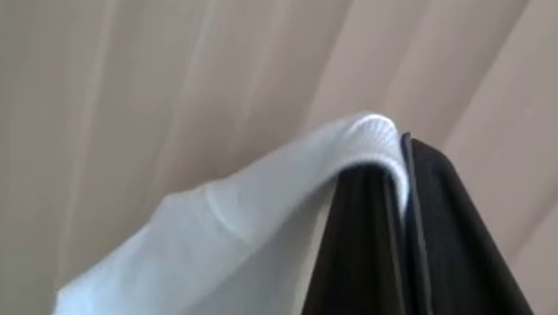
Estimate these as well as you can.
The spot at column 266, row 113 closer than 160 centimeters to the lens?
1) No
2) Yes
2
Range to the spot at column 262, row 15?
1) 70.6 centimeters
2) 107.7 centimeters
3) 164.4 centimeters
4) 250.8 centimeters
1
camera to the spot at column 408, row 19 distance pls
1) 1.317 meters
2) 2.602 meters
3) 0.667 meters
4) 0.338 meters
3
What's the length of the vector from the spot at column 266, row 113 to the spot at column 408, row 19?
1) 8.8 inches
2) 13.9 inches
1
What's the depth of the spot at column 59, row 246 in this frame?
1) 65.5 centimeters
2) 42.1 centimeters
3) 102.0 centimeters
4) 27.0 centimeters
3
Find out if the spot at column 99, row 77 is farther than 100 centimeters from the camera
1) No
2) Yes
1
